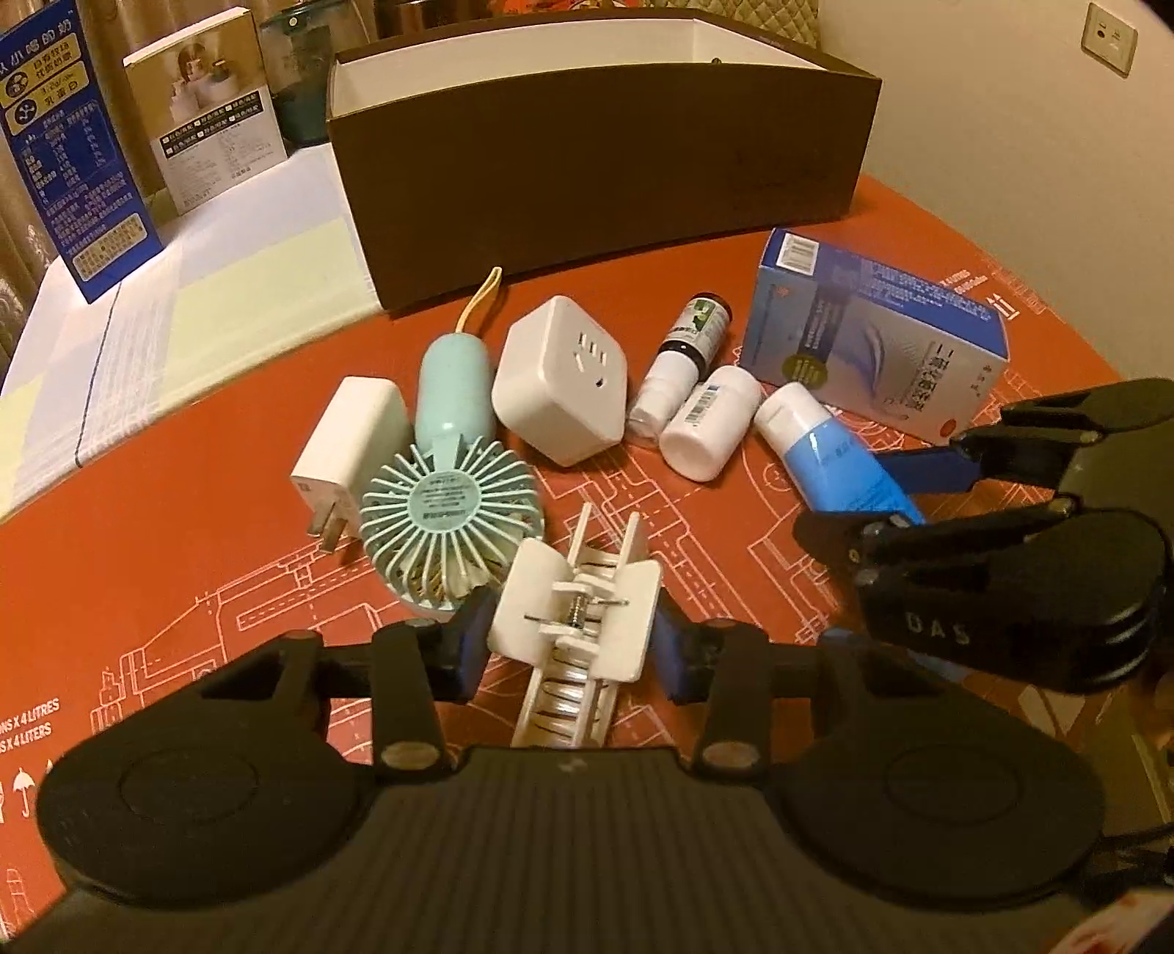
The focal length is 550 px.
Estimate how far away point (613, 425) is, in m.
0.208
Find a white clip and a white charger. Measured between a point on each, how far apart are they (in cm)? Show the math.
White clip: at (572, 617), depth ≈ 14.2 cm
White charger: at (560, 385), depth ≈ 18.9 cm
Difference in the image plane ≈ 6.8 cm
Depth difference = 18.9 - 14.2 = 4.7 cm
Total distance = sqrt(difference in the image plane^2 + depth difference^2) = sqrt(6.8^2 + 4.7^2) = 8.3 cm
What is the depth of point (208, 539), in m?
0.206
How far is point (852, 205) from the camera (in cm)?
36.3
